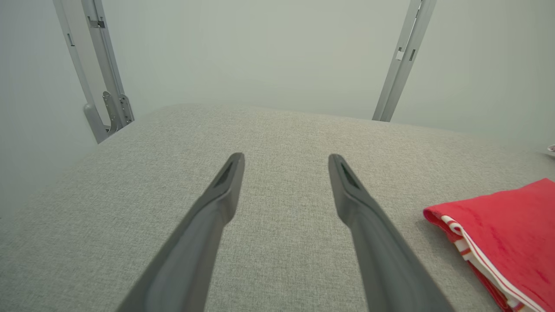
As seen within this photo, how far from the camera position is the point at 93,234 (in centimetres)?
19.6

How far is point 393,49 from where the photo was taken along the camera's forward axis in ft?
2.179

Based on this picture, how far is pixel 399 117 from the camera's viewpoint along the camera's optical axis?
0.782 m

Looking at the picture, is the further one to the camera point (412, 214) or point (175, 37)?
point (175, 37)

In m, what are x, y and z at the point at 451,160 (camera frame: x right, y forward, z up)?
(0.286, 0.340, -0.022)

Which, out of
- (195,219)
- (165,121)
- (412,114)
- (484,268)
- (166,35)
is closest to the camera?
(195,219)

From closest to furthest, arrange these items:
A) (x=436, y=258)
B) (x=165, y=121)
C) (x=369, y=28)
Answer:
1. (x=436, y=258)
2. (x=165, y=121)
3. (x=369, y=28)

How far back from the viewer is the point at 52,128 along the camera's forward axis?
0.589 meters

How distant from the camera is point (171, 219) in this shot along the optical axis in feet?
0.710

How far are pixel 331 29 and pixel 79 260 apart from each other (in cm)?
74.8

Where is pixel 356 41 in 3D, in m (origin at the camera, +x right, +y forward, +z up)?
(0.247, 0.660, 0.338)

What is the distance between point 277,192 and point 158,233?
0.131m

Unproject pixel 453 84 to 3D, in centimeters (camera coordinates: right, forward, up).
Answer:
(59.7, 69.9, 21.6)

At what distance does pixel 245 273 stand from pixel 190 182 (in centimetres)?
13.1

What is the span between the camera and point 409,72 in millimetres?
698

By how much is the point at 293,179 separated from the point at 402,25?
2.131ft

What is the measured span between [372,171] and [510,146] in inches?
15.32

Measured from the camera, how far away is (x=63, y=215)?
21.1 centimetres

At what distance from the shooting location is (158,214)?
22.0 cm

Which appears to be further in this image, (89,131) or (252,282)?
(89,131)

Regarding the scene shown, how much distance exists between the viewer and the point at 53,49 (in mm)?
563

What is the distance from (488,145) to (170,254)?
0.586 meters
